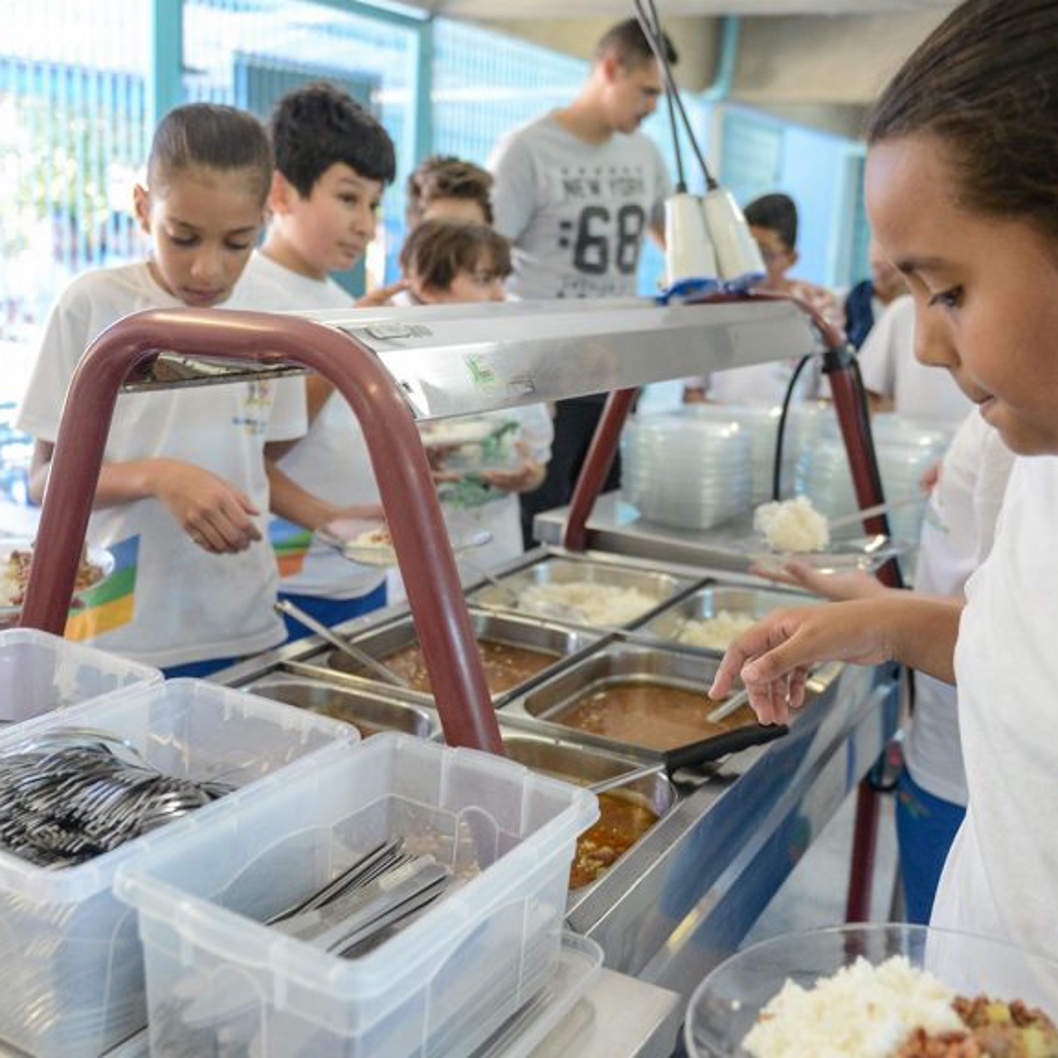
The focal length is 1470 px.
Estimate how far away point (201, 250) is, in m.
1.719
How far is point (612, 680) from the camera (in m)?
1.652
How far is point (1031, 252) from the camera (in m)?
0.796
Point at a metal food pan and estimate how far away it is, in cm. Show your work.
Pixel: (483, 632)
Edges: (315, 660), (601, 636)
Span in the image = √((601 - 315)² + (660 - 636)²) = 287 px
Physical span ≈ 33.9 cm
Distance from the camera = focal length × physical span / span in the image = 1470 × 33.9 / 287 = 173.6 cm
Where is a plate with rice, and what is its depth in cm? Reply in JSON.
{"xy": [902, 1000], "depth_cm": 79.5}
